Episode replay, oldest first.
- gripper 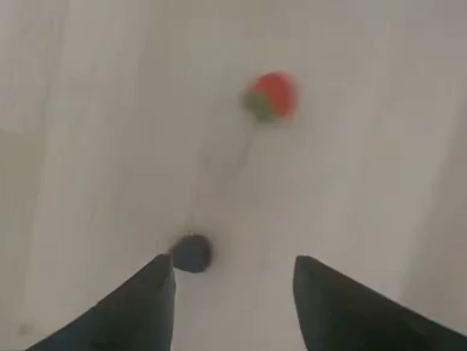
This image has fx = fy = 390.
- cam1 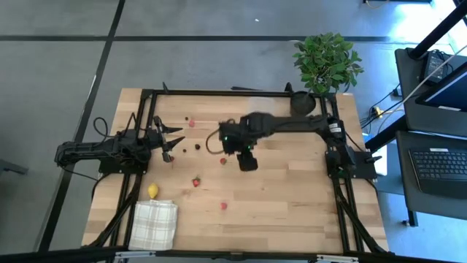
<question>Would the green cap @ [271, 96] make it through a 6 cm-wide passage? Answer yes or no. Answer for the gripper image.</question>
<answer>Yes</answer>
